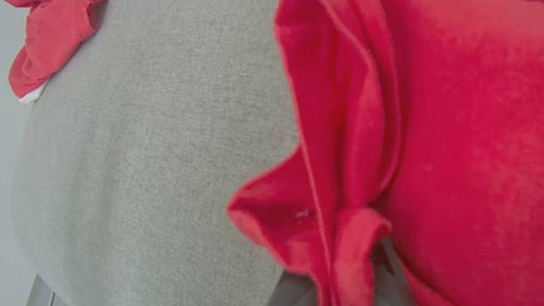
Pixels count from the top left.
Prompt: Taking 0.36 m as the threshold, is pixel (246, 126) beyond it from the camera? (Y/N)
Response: N

